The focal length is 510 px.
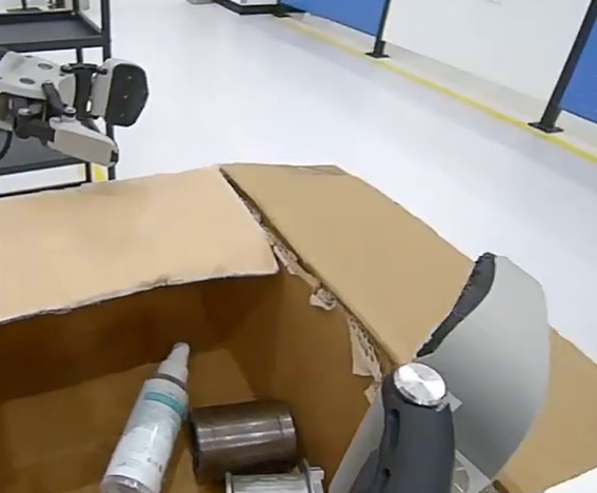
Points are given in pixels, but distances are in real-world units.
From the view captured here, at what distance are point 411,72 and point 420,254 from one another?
3425mm

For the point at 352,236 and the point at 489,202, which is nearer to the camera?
the point at 352,236

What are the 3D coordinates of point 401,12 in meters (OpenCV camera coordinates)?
(0.679, -1.603, 3.619)

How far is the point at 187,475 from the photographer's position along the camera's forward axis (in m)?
0.359

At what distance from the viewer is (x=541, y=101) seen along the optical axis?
10.408 ft

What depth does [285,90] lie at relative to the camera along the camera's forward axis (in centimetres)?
299.0

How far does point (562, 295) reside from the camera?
175.6cm

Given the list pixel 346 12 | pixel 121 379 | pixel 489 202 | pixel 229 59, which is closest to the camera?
pixel 121 379

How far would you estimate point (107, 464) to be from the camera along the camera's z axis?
35.2 centimetres

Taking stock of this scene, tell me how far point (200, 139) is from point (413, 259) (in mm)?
2074

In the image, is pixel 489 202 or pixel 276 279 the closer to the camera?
pixel 276 279

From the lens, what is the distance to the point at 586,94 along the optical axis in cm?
286.1

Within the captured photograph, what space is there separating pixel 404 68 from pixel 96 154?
3.538 metres

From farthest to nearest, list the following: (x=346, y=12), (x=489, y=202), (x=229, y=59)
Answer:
(x=346, y=12)
(x=229, y=59)
(x=489, y=202)

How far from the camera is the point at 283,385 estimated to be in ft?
1.268

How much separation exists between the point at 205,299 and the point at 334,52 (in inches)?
141.69

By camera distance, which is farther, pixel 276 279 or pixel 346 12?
pixel 346 12

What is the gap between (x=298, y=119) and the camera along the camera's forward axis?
2657 millimetres

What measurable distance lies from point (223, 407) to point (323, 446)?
7.6 centimetres

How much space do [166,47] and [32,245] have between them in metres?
3.393

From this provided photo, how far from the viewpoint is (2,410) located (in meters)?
0.363

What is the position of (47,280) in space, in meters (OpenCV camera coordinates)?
(-0.154, 0.022, 0.287)

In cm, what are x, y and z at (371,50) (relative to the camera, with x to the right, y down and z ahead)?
(51.0, -147.3, 395.5)
